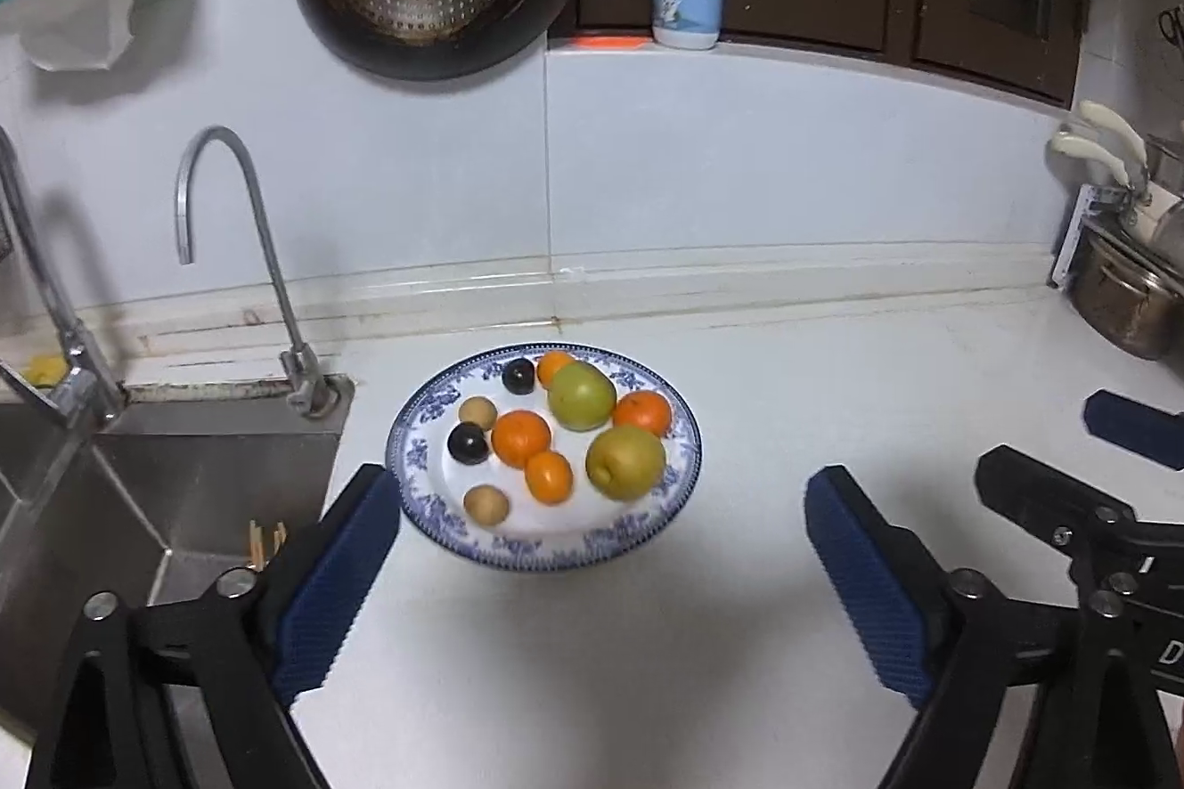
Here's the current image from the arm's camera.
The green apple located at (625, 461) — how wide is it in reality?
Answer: around 4.8 centimetres
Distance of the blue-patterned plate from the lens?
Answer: around 31.8 centimetres
